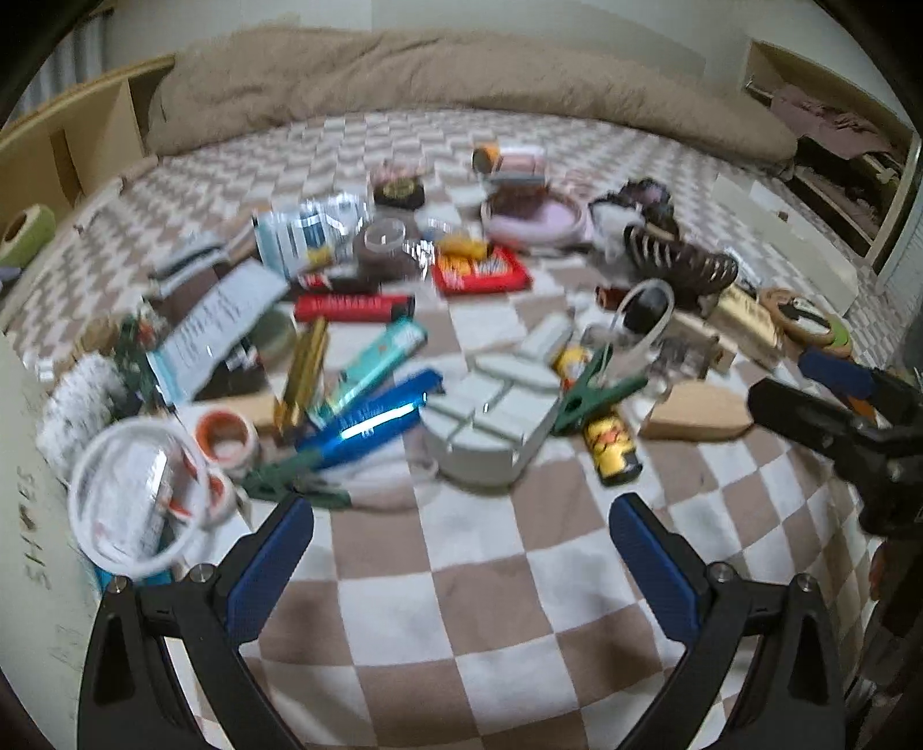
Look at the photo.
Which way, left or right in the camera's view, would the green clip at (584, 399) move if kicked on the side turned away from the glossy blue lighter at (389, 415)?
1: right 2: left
2
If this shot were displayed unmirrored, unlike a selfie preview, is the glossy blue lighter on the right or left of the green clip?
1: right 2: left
2
